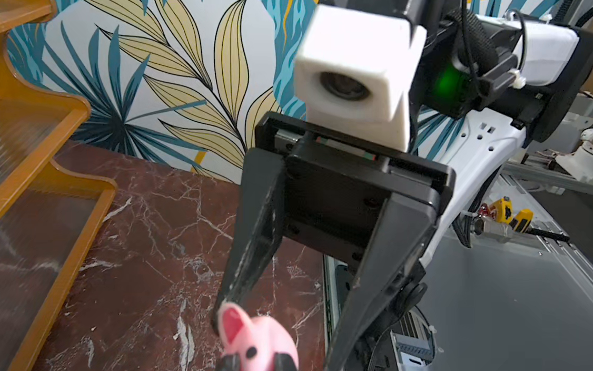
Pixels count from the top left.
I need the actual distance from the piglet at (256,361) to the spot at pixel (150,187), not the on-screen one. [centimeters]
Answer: 62.9 centimetres.
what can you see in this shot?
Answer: a black and white robot arm with a gripper, a pink toy animal, a marbled reddish-brown surface, an orange-edged shelf, leafy wallpaper, a grey table and a yellow and black item.
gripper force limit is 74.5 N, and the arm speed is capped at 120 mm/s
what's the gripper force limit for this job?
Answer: the gripper force limit is 74.5 N.
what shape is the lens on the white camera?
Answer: round
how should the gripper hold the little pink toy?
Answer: gently, without squeezing too hard
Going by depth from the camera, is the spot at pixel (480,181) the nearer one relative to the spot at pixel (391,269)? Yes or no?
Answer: No.
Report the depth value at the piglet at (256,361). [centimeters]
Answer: 9.3 centimetres.
